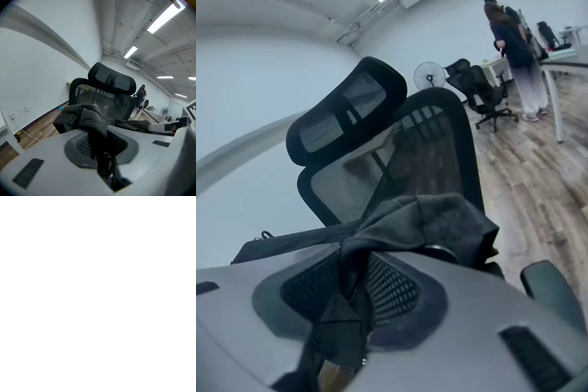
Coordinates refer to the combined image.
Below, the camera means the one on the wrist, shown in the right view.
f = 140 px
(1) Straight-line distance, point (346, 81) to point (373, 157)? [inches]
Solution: 8.3 inches
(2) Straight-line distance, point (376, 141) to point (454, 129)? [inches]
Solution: 7.2 inches
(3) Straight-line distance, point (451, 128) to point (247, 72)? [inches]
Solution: 65.8 inches
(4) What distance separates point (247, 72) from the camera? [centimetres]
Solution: 54.3 centimetres
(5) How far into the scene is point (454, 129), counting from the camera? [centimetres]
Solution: 29.5 centimetres
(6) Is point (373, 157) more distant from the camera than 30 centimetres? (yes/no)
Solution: yes
